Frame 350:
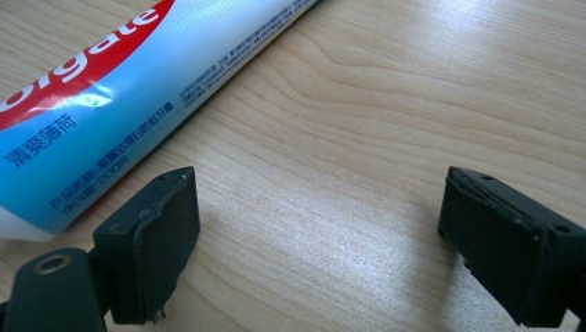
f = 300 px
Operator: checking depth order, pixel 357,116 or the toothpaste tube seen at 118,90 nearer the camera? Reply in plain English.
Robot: Of pixel 357,116 and the toothpaste tube seen at 118,90, the one in front from the camera's view is the toothpaste tube seen at 118,90.
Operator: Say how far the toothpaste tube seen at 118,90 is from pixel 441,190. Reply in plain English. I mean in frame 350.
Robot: The distance of the toothpaste tube seen at 118,90 from pixel 441,190 is about 115 mm.
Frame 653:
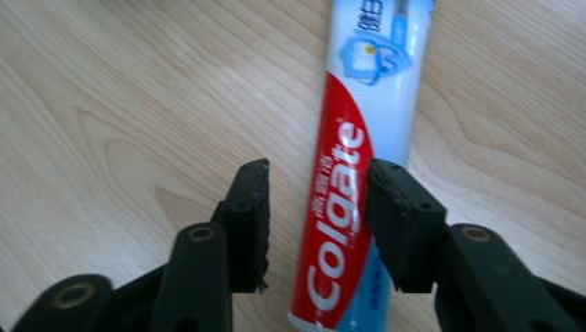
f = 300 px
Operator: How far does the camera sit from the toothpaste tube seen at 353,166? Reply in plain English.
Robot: The distance from the camera to the toothpaste tube seen at 353,166 is 111 mm.
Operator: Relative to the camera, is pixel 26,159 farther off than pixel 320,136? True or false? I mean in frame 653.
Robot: True
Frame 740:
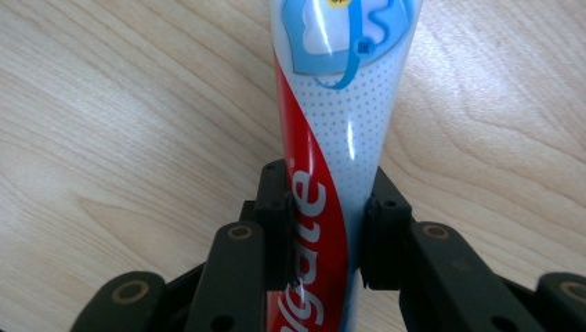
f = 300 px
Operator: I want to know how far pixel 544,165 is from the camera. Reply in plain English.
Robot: Along the camera's viewing axis, pixel 544,165 is 111 mm out.
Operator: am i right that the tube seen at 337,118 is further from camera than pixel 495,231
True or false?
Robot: False
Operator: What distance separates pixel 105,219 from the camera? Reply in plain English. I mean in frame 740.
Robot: From the lens, pixel 105,219 is about 132 mm away.
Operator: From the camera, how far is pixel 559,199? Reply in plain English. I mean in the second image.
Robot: The image puts pixel 559,199 at a depth of 139 mm.
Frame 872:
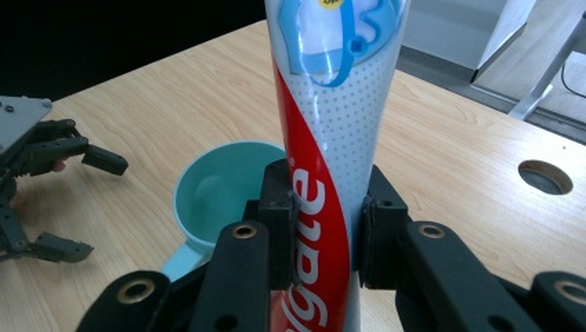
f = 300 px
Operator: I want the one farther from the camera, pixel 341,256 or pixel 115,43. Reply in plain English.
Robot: Looking at pixel 341,256 and pixel 115,43, the one further back is pixel 115,43.
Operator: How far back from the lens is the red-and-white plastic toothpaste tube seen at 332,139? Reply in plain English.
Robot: Seen from the camera, the red-and-white plastic toothpaste tube seen at 332,139 lies at a depth of 70 mm.
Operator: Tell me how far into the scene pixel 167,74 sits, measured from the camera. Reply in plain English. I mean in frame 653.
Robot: The depth of pixel 167,74 is 173 mm.
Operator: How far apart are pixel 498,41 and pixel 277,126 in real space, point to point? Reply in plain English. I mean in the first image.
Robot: The real-world distance between pixel 498,41 and pixel 277,126 is approximately 118 mm.
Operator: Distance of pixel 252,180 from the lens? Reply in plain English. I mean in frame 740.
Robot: The camera is separated from pixel 252,180 by 121 mm.
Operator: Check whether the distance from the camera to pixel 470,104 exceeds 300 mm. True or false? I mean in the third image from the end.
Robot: False
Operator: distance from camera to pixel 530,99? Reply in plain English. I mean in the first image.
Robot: The range from the camera to pixel 530,99 is 130 mm.
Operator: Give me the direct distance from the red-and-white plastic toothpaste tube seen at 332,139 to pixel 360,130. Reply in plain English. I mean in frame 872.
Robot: Measured in 3D, the distance from the red-and-white plastic toothpaste tube seen at 332,139 to pixel 360,130 is 7 mm.
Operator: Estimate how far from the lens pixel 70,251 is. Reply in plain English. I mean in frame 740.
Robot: The camera's distance to pixel 70,251 comes out to 139 mm.
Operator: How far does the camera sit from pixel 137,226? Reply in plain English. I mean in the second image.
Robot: Measured from the camera, pixel 137,226 is 155 mm away.
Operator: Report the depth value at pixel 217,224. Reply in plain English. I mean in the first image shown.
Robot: The depth of pixel 217,224 is 106 mm.
